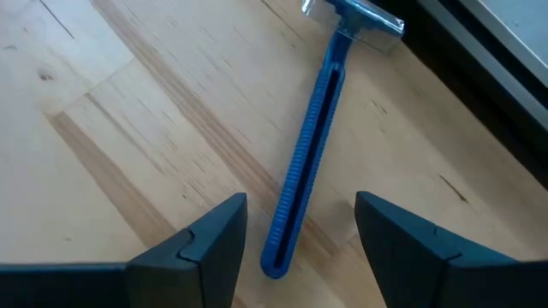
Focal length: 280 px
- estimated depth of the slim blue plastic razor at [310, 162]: 10.6 cm.
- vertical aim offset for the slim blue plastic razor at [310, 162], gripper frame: Up 1.5 cm.
